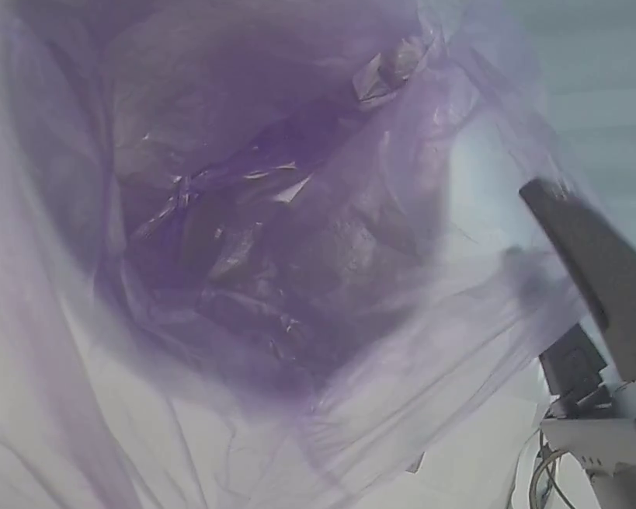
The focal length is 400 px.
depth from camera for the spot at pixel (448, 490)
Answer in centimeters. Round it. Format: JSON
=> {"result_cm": 89}
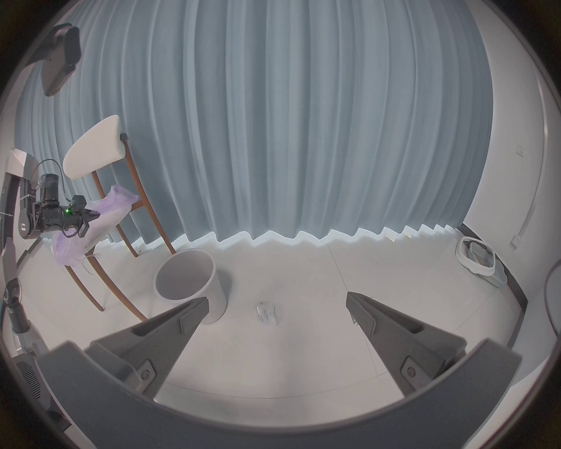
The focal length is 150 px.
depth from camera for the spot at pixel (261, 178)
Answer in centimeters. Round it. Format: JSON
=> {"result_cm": 73}
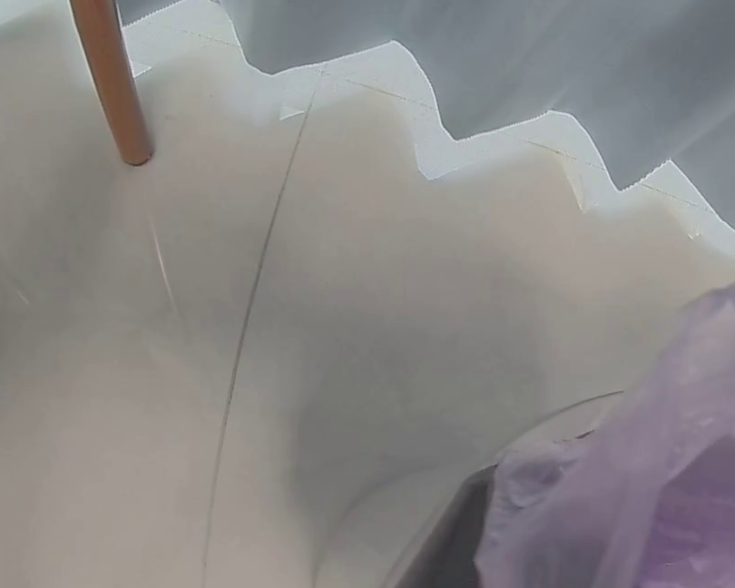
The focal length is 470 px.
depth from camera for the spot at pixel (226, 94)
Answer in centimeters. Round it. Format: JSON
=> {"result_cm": 44}
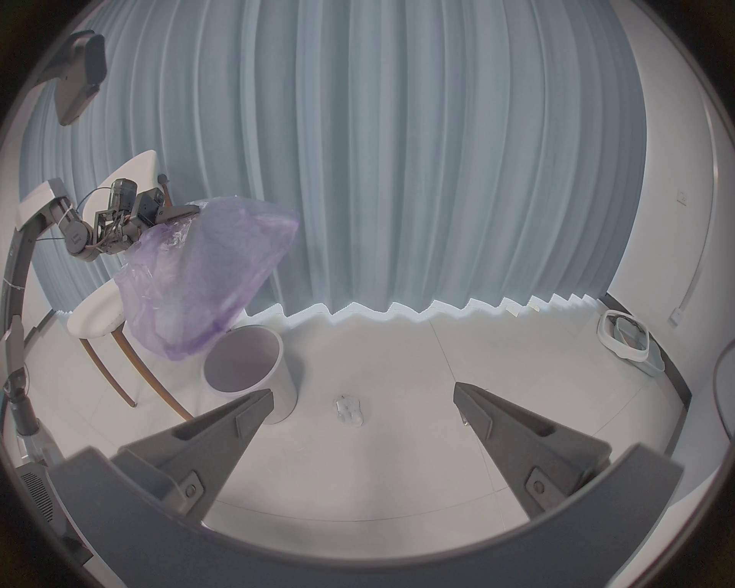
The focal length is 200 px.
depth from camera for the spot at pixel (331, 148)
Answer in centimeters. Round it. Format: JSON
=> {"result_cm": 53}
